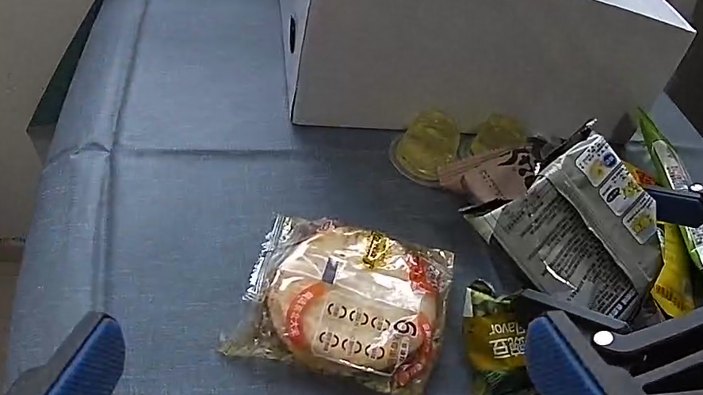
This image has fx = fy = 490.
I'm curious how wide the round bread packet at x=350, y=308 is. (in cm) No need to be exact.
Something like 9 cm.
Which of the white box at x=481, y=55 and the round bread packet at x=350, y=308 is at the front, depth-wise?
The round bread packet is closer to the camera.
Now find how far the round bread packet at x=350, y=308 is from the blue desk at x=180, y=181. (in cm) No need to be exact.
Around 12 cm.
